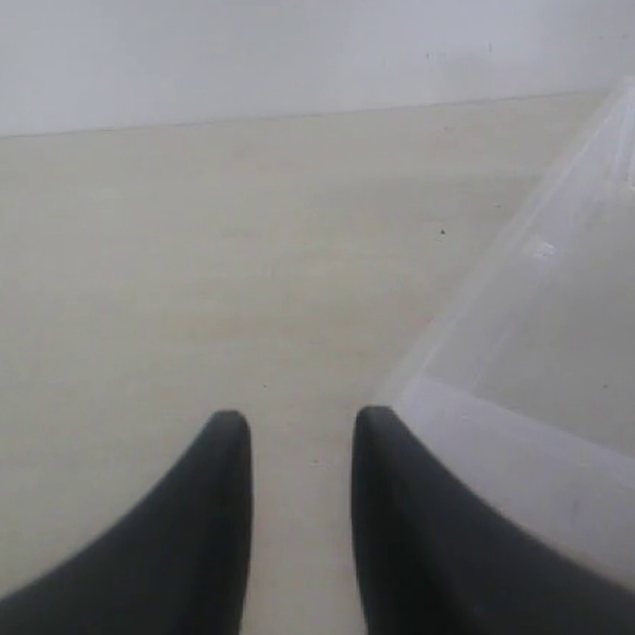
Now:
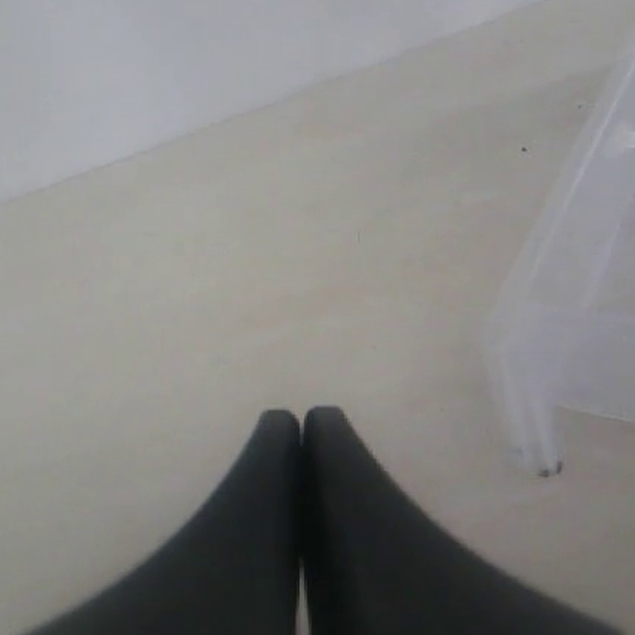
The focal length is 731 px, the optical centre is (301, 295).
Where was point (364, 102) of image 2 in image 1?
[305, 146]
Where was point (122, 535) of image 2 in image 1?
out of view
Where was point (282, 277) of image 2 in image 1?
[189, 295]
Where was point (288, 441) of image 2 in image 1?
on the gripper
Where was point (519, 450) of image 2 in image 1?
hidden
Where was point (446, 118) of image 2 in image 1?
[378, 183]
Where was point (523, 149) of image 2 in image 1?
[443, 231]
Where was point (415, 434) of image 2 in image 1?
[288, 479]
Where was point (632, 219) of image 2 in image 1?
[525, 321]
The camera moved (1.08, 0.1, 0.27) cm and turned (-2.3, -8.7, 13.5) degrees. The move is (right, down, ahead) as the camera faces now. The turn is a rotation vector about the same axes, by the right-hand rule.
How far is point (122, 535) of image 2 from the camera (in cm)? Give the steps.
Match in image 1: out of view, so can't triangulate
Depth by eye ≈ 33.2 cm
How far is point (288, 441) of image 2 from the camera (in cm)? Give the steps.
Match in image 1: it moves with the camera, so can't triangulate
Depth by eye ≈ 10.2 cm
